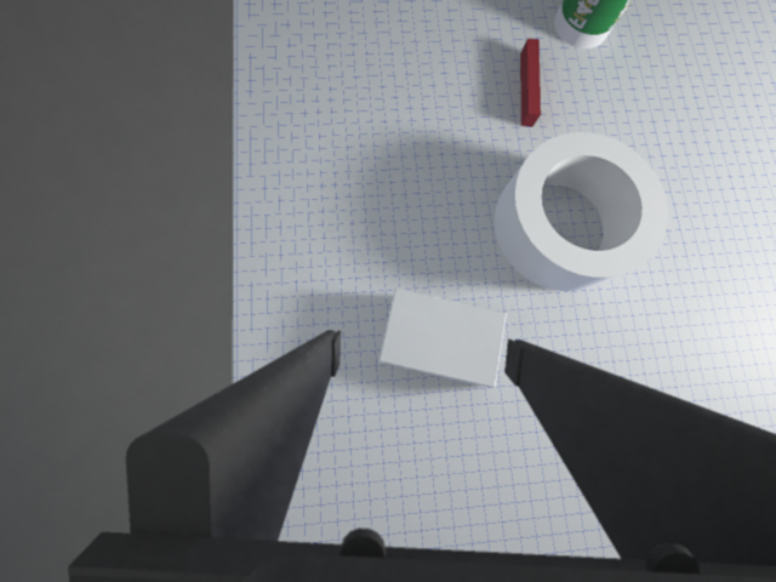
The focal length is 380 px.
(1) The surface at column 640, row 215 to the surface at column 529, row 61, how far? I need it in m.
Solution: 0.172 m
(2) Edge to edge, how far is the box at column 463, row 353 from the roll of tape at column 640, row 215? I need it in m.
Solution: 0.044 m
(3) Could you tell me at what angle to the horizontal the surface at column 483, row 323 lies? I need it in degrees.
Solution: 0°
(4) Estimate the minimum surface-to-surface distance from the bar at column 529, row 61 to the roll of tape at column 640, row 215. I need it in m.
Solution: 0.039 m
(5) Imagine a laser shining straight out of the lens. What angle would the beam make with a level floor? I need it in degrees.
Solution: 78°
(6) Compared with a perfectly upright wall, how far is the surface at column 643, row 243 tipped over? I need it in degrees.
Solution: 90°
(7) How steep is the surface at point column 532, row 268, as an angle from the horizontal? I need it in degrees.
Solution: 90°
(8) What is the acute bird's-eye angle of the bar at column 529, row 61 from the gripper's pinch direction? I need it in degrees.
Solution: 89°
